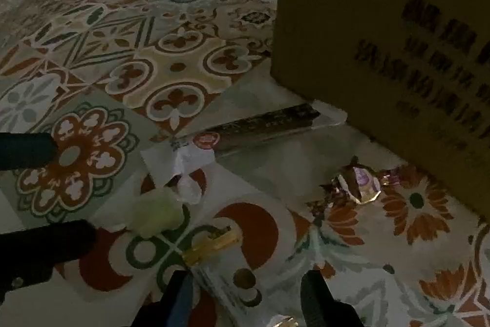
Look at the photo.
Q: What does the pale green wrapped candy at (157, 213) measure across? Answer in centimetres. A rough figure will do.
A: 2 centimetres
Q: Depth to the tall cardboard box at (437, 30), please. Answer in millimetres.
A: 95 millimetres
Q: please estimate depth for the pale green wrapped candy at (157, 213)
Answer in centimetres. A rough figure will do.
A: 14 centimetres
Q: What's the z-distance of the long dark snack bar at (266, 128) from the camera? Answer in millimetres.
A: 154 millimetres
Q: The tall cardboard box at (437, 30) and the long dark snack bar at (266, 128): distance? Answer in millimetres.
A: 99 millimetres
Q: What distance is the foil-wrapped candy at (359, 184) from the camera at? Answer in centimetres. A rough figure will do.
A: 14 centimetres
